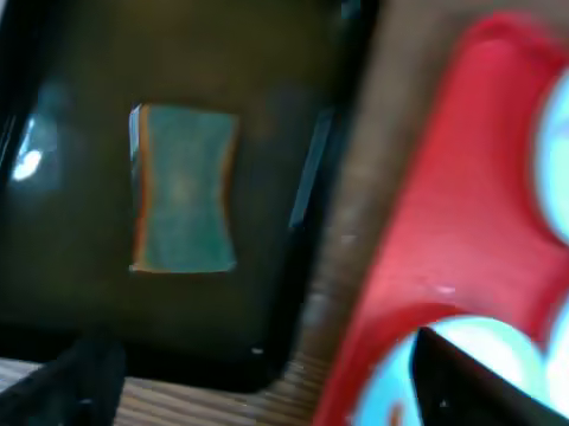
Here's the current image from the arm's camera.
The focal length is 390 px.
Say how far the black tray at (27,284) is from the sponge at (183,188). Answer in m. 0.103 m
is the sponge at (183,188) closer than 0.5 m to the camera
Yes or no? Yes
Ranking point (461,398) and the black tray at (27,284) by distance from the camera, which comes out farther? The black tray at (27,284)
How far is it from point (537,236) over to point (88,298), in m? 0.355 m
